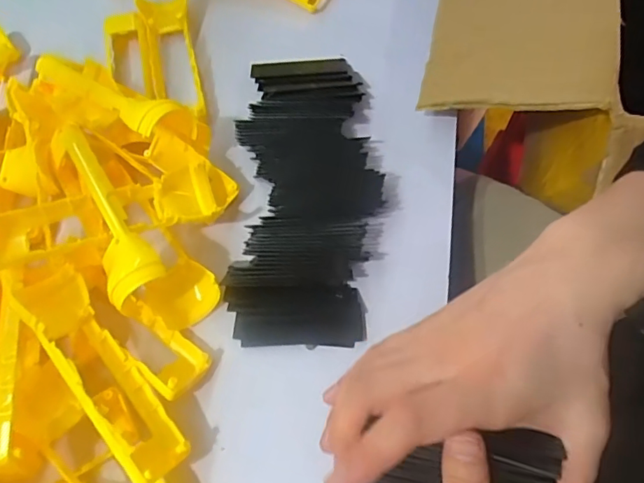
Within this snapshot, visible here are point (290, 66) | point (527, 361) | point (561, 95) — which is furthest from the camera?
point (290, 66)

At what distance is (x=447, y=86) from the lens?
42.9 centimetres

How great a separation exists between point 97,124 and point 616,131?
0.400 meters

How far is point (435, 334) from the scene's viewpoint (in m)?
0.266

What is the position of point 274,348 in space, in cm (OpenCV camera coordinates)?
(-3.6, 8.1, 39.1)

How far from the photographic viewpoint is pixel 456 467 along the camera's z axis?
229mm

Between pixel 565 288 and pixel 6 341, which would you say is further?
pixel 6 341

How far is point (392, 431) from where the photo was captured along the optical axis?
0.219 meters

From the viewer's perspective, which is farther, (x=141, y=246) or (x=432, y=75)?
(x=432, y=75)

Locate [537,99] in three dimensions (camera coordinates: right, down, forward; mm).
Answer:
(167, -110, 398)

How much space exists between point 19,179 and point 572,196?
487 millimetres

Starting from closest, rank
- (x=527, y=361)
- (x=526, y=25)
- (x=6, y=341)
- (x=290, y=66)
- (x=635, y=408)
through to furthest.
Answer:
(x=527, y=361) → (x=635, y=408) → (x=6, y=341) → (x=526, y=25) → (x=290, y=66)

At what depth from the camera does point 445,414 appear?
0.742 feet

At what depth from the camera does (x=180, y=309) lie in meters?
0.397

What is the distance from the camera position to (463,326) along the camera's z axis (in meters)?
0.259

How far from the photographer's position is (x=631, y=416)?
29.5 centimetres

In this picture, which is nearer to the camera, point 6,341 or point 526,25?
point 6,341

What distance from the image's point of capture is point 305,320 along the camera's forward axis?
1.285 ft

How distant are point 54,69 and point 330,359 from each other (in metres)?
0.335

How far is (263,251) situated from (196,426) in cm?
13.6

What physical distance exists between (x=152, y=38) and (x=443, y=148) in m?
0.299

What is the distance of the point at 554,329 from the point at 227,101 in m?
0.363

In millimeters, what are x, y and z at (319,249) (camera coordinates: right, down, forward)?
(-2, 6, 395)
